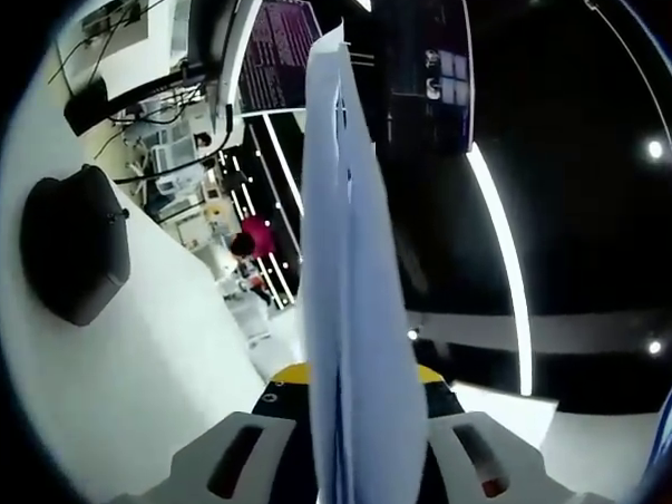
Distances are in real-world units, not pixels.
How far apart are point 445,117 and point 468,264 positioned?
2.110 metres

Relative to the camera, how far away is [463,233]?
2.187 m

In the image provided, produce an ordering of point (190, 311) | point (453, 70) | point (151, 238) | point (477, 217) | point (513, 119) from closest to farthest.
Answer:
point (151, 238) < point (190, 311) < point (453, 70) < point (513, 119) < point (477, 217)

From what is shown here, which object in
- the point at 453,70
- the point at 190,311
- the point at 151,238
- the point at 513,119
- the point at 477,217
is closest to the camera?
the point at 151,238

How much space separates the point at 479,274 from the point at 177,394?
2.619m

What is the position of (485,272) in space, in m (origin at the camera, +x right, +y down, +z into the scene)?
(1.541, 0.215, 2.087)

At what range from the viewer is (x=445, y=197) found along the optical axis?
2219 mm

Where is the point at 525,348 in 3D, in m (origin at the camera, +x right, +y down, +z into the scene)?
(1.715, 0.892, 1.500)

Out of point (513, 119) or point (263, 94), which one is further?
point (513, 119)

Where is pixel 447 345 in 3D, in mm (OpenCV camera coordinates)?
(1582, 1342, 2925)

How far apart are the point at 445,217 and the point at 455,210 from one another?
6.47 inches

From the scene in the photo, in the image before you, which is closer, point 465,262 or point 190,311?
point 190,311

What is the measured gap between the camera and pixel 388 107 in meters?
0.477

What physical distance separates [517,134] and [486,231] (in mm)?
995

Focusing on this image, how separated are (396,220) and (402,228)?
0.136 m

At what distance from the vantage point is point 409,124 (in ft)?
1.702

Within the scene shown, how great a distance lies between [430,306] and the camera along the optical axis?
2.919 meters

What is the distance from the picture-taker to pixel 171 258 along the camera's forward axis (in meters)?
0.277

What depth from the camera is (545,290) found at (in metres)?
1.517

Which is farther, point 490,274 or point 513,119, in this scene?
point 490,274

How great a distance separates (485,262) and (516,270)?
61.8cm

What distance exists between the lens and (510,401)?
6.173 feet

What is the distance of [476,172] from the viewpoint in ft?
4.800
